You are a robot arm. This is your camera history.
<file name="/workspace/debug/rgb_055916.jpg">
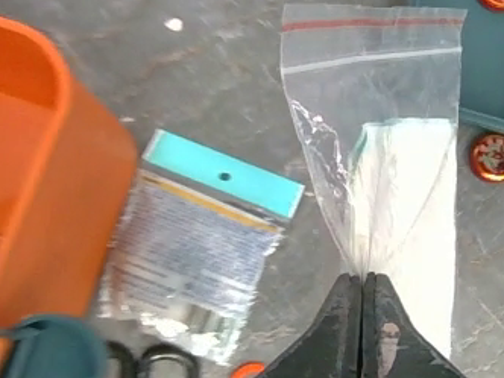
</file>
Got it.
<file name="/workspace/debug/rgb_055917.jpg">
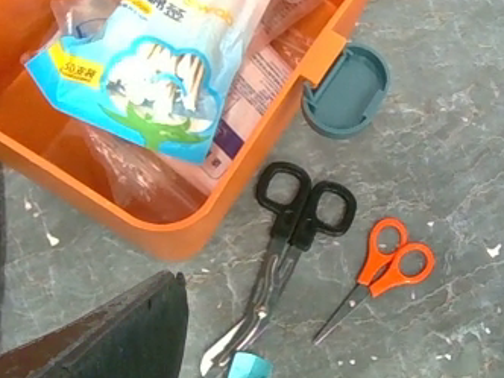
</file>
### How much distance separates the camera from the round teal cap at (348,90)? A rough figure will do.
31 cm.

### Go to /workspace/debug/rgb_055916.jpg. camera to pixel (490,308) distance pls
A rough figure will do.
33 cm.

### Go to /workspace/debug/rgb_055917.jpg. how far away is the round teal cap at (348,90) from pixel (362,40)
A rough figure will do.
14 cm.

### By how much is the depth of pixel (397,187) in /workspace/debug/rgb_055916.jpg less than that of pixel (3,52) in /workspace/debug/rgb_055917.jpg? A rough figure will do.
24 cm.

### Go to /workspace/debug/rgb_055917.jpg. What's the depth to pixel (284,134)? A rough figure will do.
42 cm.

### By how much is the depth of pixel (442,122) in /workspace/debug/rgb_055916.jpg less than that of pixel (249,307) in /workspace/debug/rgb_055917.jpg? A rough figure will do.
23 cm.

